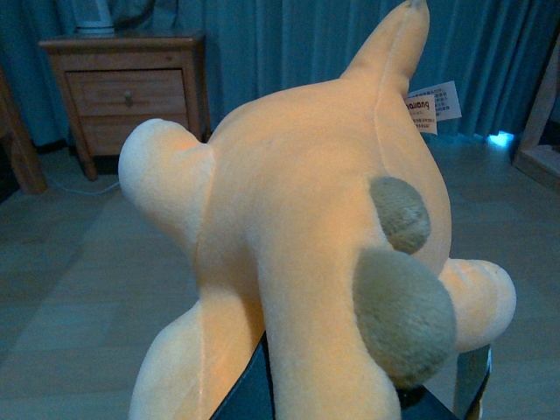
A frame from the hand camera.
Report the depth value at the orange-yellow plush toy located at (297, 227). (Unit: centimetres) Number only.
7.2
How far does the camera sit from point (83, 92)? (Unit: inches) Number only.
47.7
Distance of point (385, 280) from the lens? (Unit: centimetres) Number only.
6.0
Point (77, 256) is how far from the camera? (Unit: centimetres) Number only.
100.2
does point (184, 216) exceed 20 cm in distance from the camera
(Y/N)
N.
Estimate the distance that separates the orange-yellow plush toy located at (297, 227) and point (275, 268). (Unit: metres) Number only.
0.010
